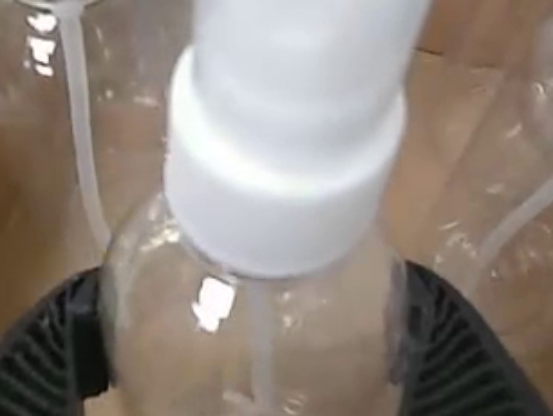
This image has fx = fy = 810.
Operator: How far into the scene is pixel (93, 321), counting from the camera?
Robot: around 12.0 cm
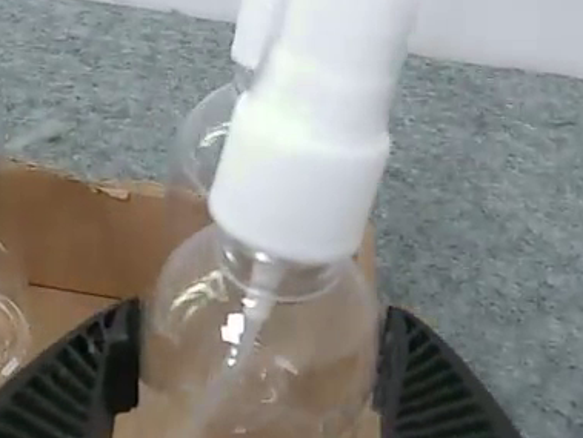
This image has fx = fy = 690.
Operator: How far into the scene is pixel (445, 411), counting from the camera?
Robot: around 9.9 cm
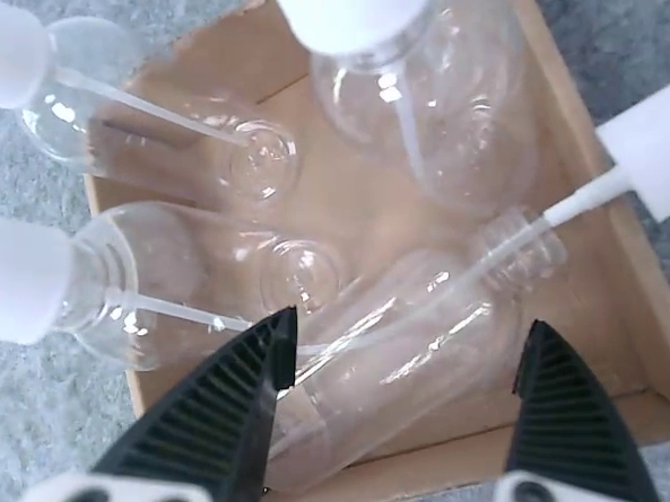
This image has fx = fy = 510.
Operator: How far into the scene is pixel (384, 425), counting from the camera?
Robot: around 18.5 cm
